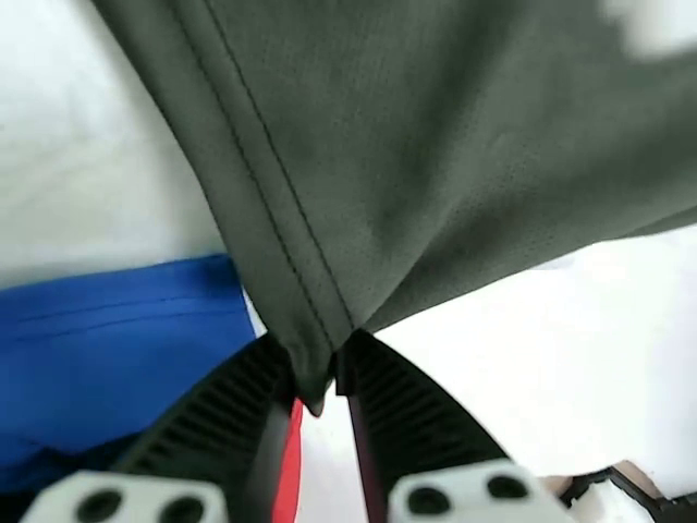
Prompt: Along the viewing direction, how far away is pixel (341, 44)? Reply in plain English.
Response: Pixel (341, 44) sits 12.1 centimetres from the camera.

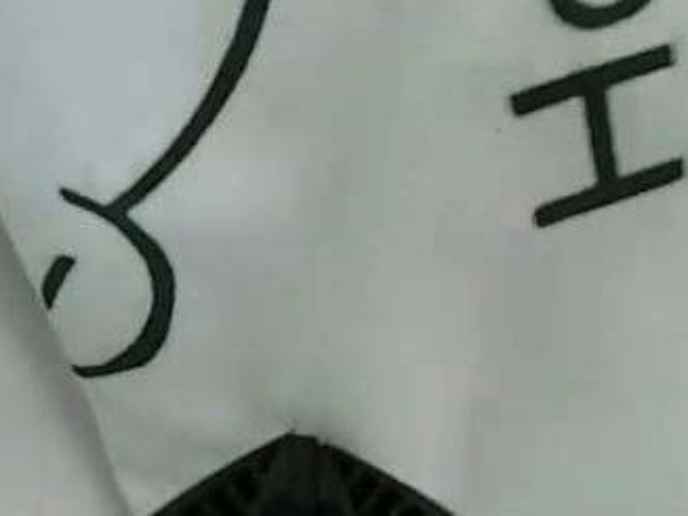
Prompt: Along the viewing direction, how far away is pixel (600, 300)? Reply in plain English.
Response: Pixel (600, 300) sits 14.4 centimetres from the camera.

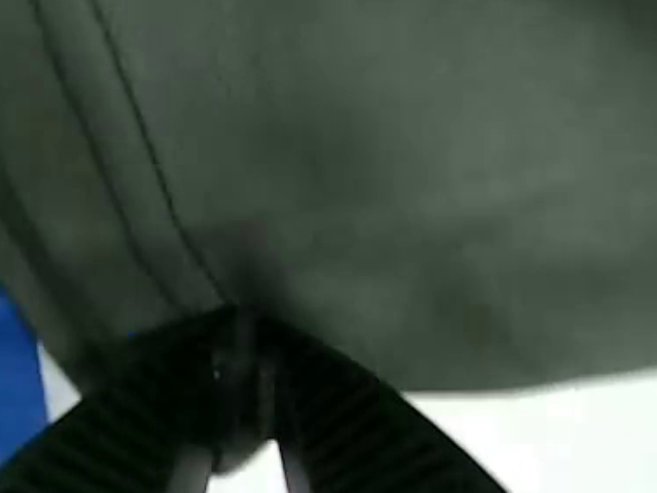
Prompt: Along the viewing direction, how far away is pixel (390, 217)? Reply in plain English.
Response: Pixel (390, 217) sits 12.7 centimetres from the camera.

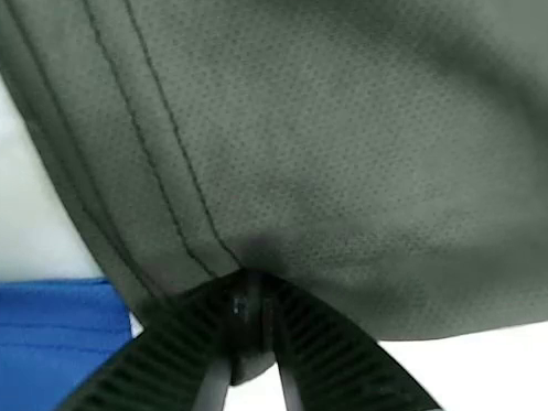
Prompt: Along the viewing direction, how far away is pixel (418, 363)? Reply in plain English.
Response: Pixel (418, 363) sits 13.5 centimetres from the camera.

